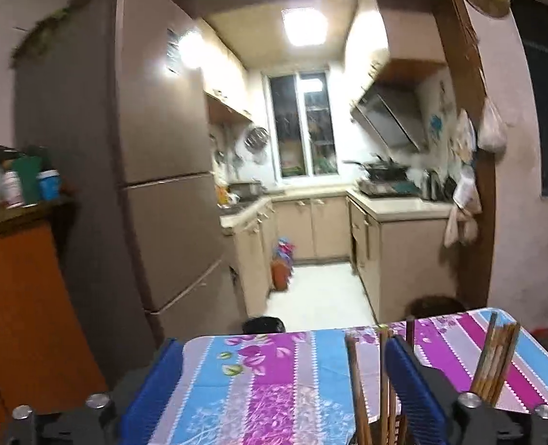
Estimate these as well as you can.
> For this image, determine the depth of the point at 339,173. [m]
3.51 metres
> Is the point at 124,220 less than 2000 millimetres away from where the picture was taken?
yes
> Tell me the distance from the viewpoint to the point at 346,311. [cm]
213 centimetres
